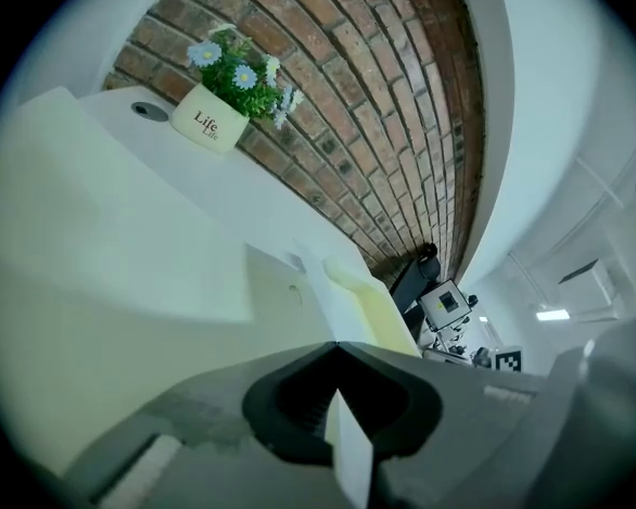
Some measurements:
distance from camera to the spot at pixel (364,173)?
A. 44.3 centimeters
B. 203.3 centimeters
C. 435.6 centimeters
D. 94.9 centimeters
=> A
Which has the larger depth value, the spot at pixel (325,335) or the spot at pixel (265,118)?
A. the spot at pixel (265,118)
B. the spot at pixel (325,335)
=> A
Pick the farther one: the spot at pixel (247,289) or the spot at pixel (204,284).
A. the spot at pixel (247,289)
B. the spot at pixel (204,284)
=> A
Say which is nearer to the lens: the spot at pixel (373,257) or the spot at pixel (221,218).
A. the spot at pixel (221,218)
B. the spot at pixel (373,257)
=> A
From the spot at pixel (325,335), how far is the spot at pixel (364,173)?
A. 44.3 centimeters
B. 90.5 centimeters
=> A
